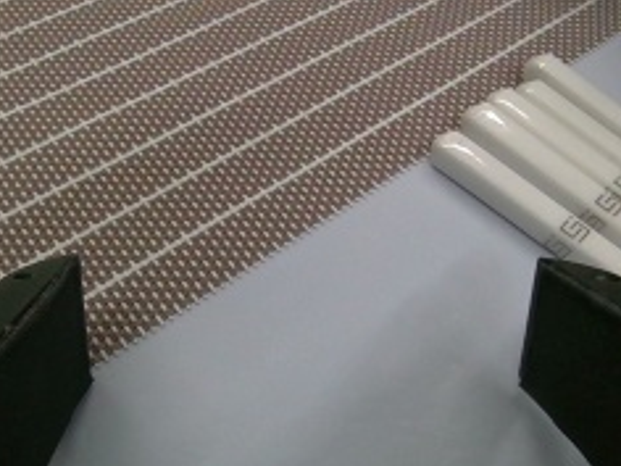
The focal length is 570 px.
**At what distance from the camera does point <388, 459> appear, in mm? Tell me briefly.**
Seen from the camera, point <388, 459> lies at a depth of 97 millimeters.

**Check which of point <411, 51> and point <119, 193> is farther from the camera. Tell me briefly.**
Out of point <411, 51> and point <119, 193>, the one further from the camera is point <411, 51>.

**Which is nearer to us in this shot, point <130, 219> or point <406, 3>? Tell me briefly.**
Between point <130, 219> and point <406, 3>, the lens is nearest to point <130, 219>.

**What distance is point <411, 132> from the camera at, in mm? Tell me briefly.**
Relative to the camera, point <411, 132> sits at a depth of 137 millimeters.

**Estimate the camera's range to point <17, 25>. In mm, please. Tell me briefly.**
The distance between the lens and point <17, 25> is 140 millimeters.

